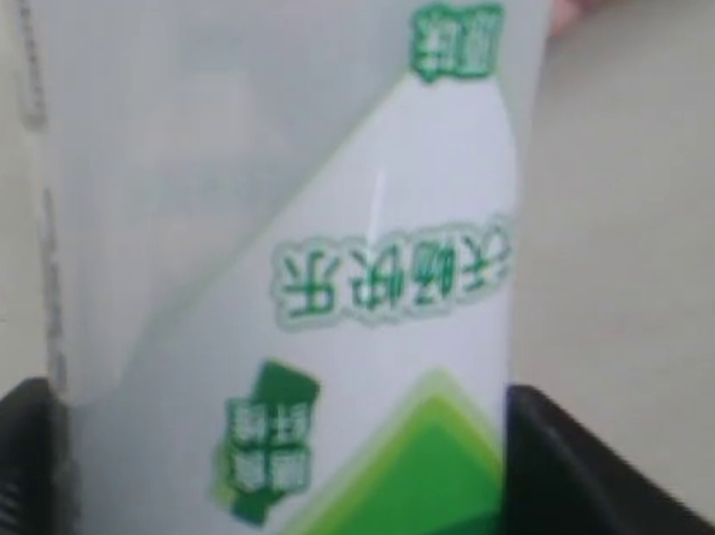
Could you check which is nearer to the camera, point <645, 463> or point <211, 456>? Reply in plain English. -> It's point <211, 456>.
distance from camera to point <560, 311>? Use millimeters. Reply in plain English. -> The depth is 280 millimetres.
Which one is closer up, point <396, 363> or point <672, 332>? Reply in plain English. -> Point <396, 363> is nearer the lens.
Distance from point <645, 463> to point <211, 456>? Use millimeters. Reply in plain English. -> I get 232 millimetres.
Report the depth value at point <270, 494>. Use millimeters. Reply in plain English. -> Depth: 82 millimetres.
